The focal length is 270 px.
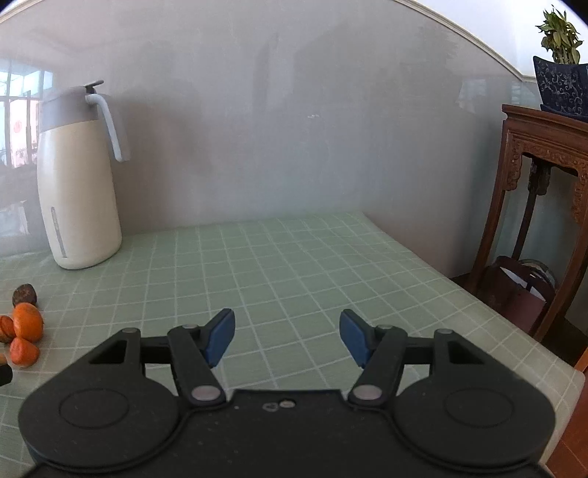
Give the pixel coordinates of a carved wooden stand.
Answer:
(544, 154)

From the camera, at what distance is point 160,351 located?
0.082m

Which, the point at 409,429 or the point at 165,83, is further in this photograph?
the point at 165,83

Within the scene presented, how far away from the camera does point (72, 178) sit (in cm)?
27.9

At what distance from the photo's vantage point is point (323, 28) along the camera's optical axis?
0.401m

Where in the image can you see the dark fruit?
(25, 294)

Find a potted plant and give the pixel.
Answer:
(560, 74)

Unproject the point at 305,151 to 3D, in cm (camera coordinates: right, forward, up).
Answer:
(3.5, 50.0, 18.7)

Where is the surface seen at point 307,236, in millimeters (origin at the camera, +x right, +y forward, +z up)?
(33, 451, 22)

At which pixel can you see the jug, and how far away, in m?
(79,184), 0.288 m

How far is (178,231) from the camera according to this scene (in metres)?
0.448

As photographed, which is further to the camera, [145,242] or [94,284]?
[145,242]

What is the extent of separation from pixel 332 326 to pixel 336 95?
1.423 ft

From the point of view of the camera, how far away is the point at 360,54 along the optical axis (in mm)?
443

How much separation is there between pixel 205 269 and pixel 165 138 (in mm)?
248

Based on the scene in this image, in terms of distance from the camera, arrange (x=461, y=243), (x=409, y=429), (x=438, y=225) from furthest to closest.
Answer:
(x=461, y=243), (x=438, y=225), (x=409, y=429)

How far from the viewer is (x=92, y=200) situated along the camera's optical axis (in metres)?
0.310

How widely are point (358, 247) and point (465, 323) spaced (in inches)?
8.34

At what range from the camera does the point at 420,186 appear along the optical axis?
0.623m

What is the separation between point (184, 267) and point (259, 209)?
216mm

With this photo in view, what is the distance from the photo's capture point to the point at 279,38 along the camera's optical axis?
0.391 metres
